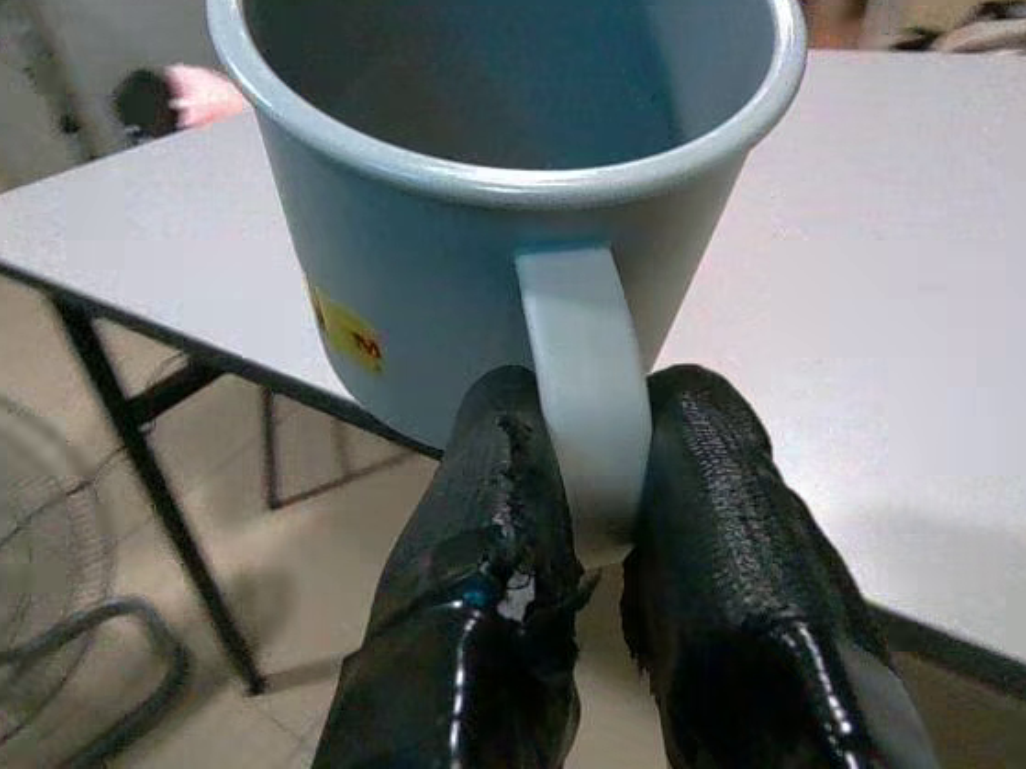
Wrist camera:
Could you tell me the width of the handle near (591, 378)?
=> 0.4 in
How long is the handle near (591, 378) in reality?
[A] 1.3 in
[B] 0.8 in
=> A
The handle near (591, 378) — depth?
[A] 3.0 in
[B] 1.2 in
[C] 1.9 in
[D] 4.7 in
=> A
